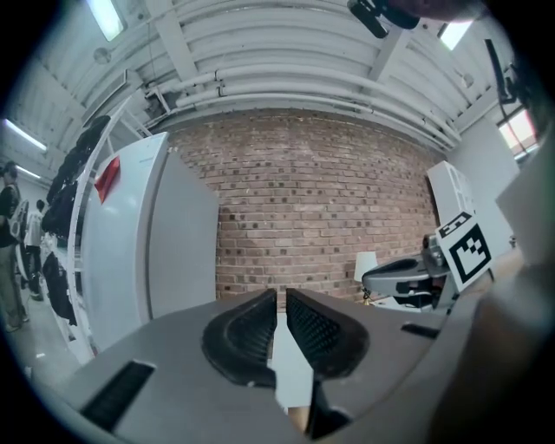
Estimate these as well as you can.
How far back from the lens is the surface at (256, 120)?
Options: 106.7 cm | 198.6 cm
Answer: 106.7 cm
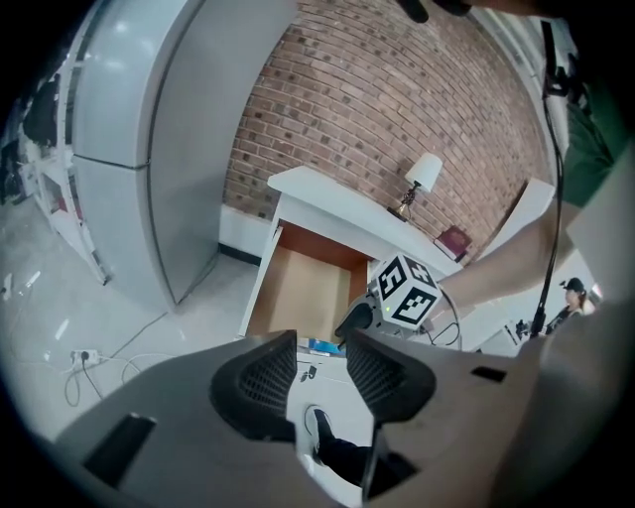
How far back from the lens is the surface at (405, 342)?
Options: 8.9 cm | 3.2 cm | 4.5 cm | 6.4 cm
Answer: 6.4 cm
